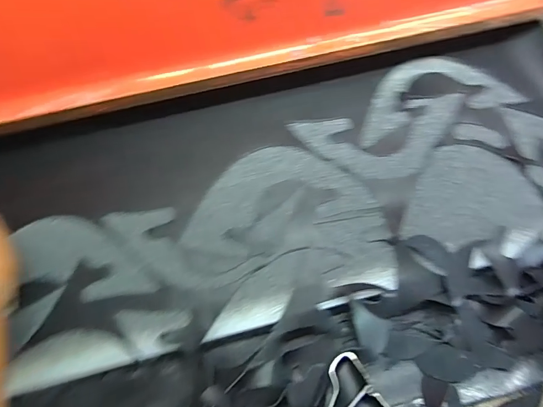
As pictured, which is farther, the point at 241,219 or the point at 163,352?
the point at 241,219

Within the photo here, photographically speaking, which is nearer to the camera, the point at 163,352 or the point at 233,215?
the point at 163,352

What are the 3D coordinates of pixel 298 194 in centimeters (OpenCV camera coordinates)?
(3.8, -1.3, 49.7)

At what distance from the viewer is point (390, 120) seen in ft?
1.691

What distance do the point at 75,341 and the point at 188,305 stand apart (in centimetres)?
13.0

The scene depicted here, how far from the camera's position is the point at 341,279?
453 millimetres

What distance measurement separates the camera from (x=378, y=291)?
17.31 inches

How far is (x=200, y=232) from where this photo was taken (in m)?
0.498

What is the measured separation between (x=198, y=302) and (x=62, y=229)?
0.216m

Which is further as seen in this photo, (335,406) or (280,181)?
(280,181)

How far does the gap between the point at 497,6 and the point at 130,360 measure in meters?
0.640

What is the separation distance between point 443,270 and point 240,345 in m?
0.266

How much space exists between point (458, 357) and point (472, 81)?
388 millimetres

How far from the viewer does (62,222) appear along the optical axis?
535 mm

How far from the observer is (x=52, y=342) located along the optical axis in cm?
46.8

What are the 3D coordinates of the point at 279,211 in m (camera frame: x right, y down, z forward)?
(0.013, 0.010, 0.494)

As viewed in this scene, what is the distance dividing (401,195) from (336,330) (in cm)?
19.5

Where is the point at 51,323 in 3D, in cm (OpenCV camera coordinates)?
(-25.4, 14.0, 47.6)

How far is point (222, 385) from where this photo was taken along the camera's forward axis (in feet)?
1.444

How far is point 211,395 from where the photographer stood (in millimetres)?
429

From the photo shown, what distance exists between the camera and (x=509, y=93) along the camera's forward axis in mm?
509
